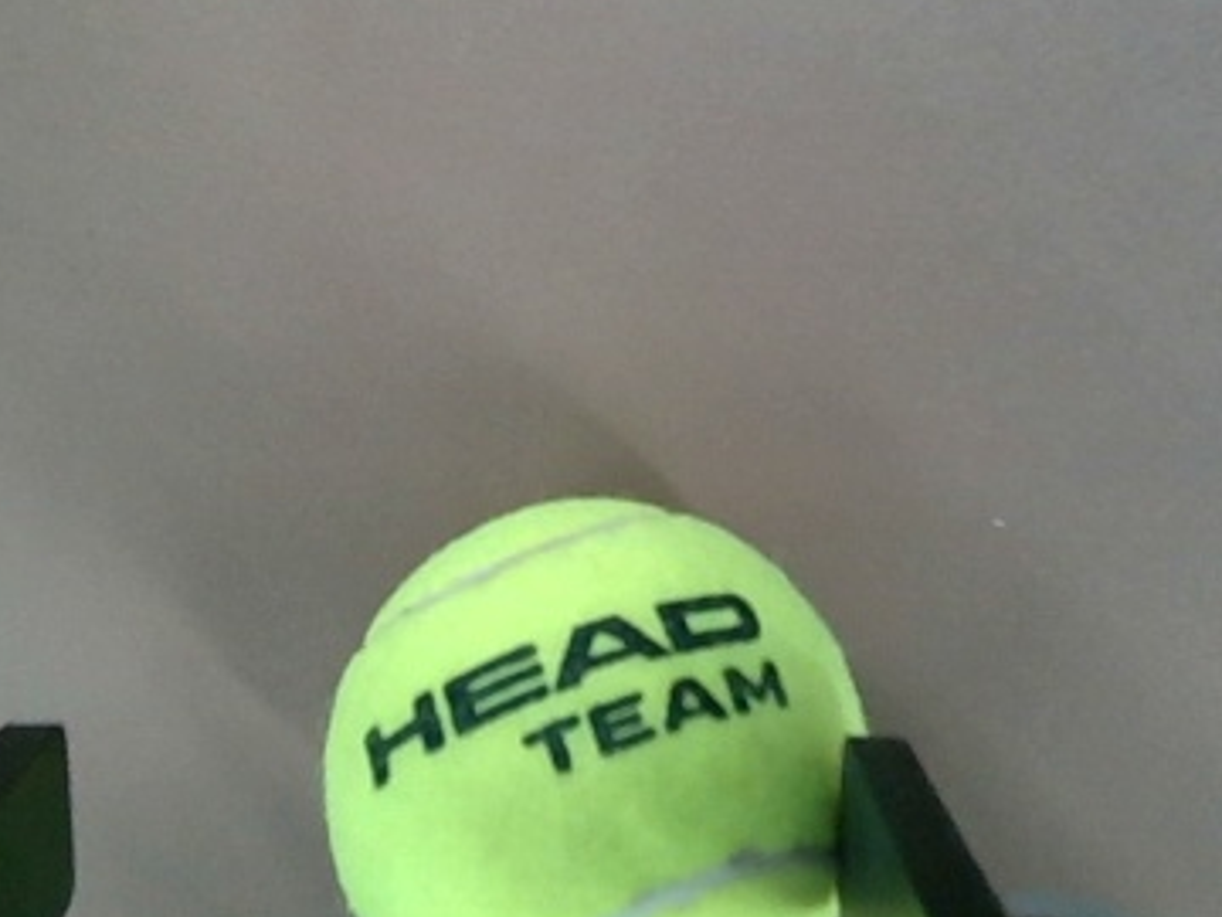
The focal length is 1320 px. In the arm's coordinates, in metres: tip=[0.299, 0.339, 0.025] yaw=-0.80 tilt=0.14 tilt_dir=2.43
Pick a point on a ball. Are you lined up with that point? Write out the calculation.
Ball: at (592, 714)
Going straight down, the gripper lands at: (464, 765)
Error right in the image ≈ 0.018 m
Error up in the image ≈ 0.017 m
Image right, in the arm's axes = (cos(yaw), sin(yaw)) = (cos(-0.80), sin(-0.80)) = (0.697, -0.717)
Image up, in the arm's axes = (-sin(yaw), cos(yaw)) = (0.717, 0.697)
Move = error right · image right + error up · image up = 0.018 · (0.697, -0.717) + 0.017 · (0.717, 0.697) = (0.025, -0.001) m
Goal = tip + move = (0.299, 0.339) + (0.025, -0.001) = (0.324, 0.338) m
Length of the move = √(0.025² + (-0.001)²) = 0.025 m
Lined up (within 0.02 m)? 0.025 ≥ 0.02, so no
